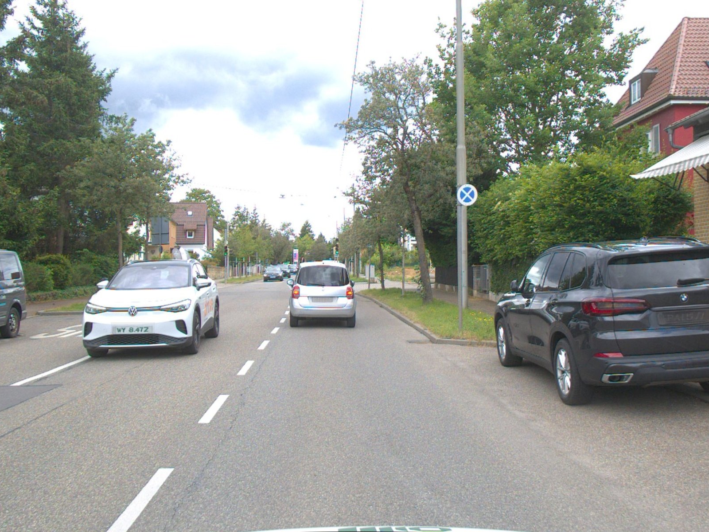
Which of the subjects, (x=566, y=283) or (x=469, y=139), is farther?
(x=469, y=139)

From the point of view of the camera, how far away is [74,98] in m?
36.4

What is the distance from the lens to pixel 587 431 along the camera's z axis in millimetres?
6868

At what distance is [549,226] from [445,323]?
176 inches

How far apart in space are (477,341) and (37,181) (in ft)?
90.1

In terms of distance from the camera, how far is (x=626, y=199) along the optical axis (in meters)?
16.2

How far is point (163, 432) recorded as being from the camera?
6.90 metres

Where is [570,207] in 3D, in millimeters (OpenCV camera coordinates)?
(5247, -1349, 17347)

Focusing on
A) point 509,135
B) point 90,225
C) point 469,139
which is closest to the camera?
point 469,139

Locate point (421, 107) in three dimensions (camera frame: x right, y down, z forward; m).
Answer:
(2.27, -5.12, 24.16)

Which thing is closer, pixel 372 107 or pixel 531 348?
pixel 531 348

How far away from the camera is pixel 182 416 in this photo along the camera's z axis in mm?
7585

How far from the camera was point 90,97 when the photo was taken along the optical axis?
36.5 m

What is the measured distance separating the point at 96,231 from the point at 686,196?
95.1 ft

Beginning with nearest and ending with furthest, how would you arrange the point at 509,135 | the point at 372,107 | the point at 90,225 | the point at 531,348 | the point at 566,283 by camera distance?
the point at 566,283
the point at 531,348
the point at 372,107
the point at 509,135
the point at 90,225

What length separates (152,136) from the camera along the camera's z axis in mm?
30342

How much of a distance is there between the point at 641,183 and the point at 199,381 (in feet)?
42.8

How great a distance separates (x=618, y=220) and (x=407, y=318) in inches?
245

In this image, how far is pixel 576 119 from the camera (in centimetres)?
2636

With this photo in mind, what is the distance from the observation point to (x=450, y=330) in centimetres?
1474

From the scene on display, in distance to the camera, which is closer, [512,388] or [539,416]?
[539,416]

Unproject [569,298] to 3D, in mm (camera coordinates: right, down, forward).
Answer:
(2470, 359, 8214)

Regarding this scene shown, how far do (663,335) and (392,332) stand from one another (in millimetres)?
9931
